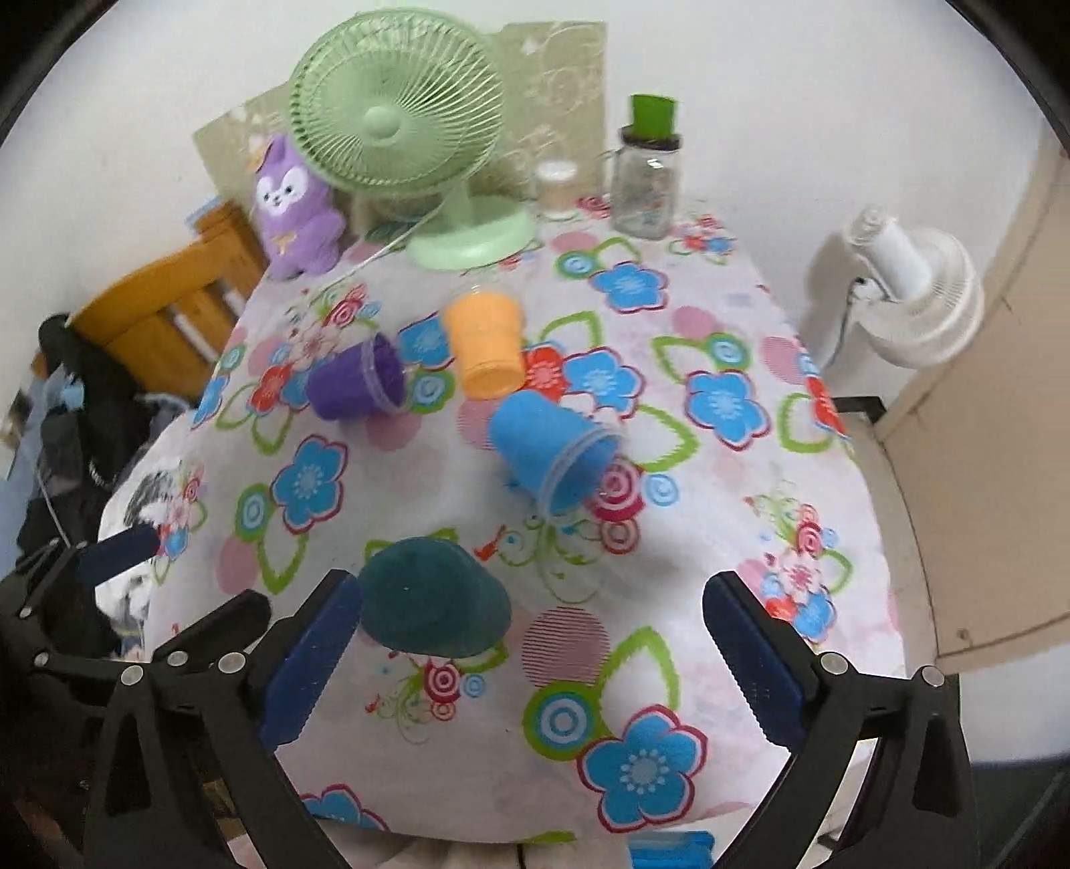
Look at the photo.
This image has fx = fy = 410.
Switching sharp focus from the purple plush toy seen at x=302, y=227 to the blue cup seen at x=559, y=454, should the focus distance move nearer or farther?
nearer
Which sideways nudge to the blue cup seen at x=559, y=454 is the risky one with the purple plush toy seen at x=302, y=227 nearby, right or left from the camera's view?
left
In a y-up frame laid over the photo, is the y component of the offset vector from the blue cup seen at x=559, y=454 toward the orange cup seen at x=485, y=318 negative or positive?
positive
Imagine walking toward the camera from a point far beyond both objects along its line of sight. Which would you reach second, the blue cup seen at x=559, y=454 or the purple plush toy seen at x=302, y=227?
the blue cup
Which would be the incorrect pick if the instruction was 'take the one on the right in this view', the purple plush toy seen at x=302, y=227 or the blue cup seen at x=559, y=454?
the purple plush toy
